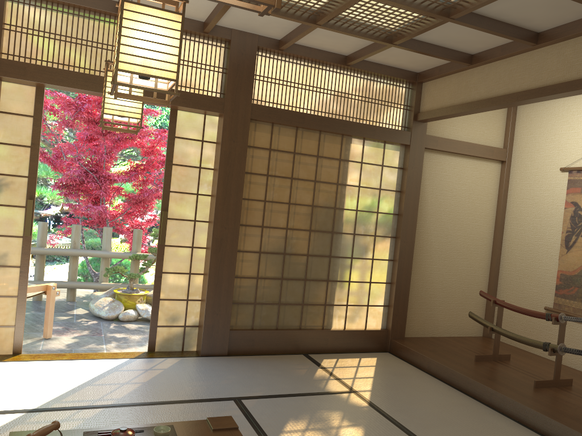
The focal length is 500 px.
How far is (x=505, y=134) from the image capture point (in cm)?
593

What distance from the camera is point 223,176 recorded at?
4591 millimetres

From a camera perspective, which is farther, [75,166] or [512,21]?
[75,166]

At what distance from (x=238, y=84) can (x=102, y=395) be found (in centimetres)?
281

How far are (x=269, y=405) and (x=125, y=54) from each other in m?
2.72

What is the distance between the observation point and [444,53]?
14.7 feet

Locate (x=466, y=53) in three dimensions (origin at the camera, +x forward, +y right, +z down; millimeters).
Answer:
(4572, 1591, -1493)

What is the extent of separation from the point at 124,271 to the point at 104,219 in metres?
1.29

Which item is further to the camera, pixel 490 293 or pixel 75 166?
pixel 75 166

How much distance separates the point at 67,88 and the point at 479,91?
3.57 m

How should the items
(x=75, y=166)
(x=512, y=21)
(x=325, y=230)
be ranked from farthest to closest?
(x=75, y=166) → (x=325, y=230) → (x=512, y=21)

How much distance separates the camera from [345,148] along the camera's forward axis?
5163 mm

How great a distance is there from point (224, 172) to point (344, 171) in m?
1.29

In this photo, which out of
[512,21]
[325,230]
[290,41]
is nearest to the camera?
[512,21]

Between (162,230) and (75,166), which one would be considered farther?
(75,166)

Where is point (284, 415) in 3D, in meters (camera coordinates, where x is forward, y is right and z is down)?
(3.48, -0.05, 1.37)

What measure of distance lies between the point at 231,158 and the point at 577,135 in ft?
11.6

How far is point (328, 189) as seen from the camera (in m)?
5.12

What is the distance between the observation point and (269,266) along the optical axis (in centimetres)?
492

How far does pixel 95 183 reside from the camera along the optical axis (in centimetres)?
701

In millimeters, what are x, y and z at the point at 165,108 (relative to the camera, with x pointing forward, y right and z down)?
(10586, -2632, -2298)

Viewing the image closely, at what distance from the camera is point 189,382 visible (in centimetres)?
393

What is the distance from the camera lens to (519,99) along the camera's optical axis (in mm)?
4093
